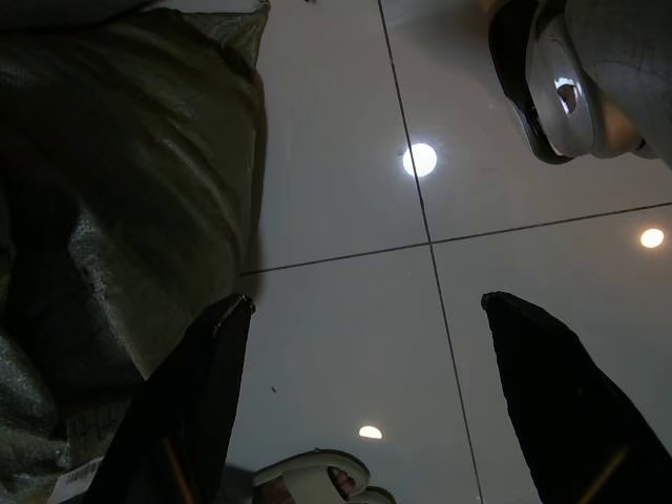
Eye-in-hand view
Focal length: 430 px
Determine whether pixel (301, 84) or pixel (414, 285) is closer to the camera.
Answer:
Pixel (301, 84).
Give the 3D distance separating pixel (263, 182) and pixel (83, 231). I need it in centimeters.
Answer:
31.3 cm.
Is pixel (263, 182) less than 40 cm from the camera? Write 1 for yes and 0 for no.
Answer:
0
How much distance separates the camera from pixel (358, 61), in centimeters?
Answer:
55.8 cm.
